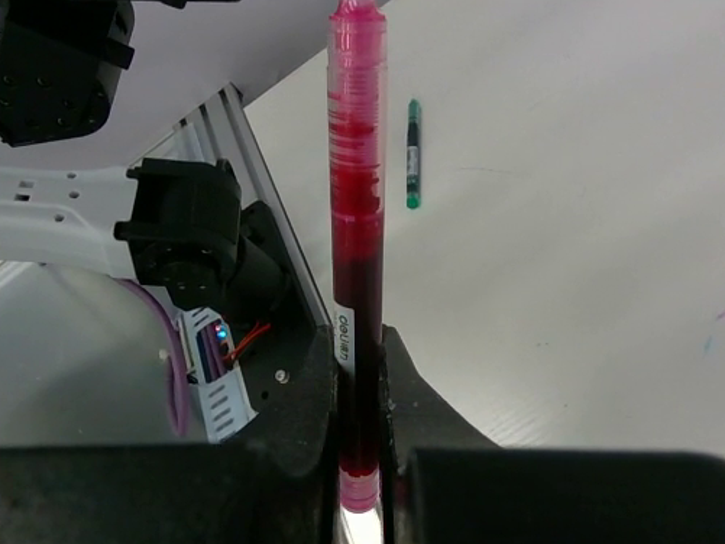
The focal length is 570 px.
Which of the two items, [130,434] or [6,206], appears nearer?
[6,206]

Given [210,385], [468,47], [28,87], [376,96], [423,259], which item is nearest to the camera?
[376,96]

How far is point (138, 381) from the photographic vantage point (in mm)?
517

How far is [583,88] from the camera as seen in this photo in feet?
1.427

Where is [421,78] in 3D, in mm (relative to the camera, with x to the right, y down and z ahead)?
(55, -180, 523)

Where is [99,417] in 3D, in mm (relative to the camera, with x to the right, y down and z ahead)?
(-241, 133, 519)

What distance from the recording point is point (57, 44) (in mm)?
225

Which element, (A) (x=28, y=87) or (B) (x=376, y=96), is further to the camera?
(A) (x=28, y=87)

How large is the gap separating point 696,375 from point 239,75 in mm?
565

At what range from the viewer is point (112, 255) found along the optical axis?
1.170ft

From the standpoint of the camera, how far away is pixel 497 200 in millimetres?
427

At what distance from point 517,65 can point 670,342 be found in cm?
26.8

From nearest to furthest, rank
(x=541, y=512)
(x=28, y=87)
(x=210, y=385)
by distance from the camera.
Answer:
(x=541, y=512), (x=28, y=87), (x=210, y=385)

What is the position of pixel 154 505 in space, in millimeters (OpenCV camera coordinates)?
(-12, 14, 33)

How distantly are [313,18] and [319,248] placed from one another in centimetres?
31.4

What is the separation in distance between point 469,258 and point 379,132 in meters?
0.334

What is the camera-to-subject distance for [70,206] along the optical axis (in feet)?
1.146

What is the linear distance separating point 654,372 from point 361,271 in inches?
11.27

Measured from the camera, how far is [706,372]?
313 mm

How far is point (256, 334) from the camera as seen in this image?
0.455 meters

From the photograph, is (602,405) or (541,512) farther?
(602,405)

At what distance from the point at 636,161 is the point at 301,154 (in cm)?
30.2

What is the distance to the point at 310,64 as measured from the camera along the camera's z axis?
614 millimetres
